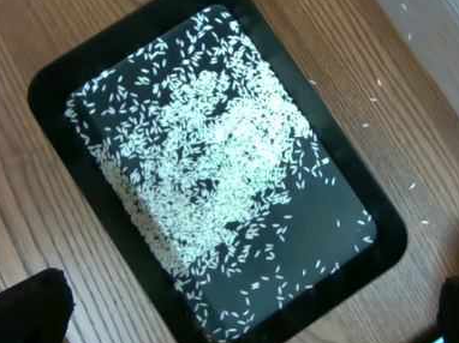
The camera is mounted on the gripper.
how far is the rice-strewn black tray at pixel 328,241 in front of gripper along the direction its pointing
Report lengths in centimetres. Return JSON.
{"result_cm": 18.7}
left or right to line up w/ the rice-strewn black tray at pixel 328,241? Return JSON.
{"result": "right"}
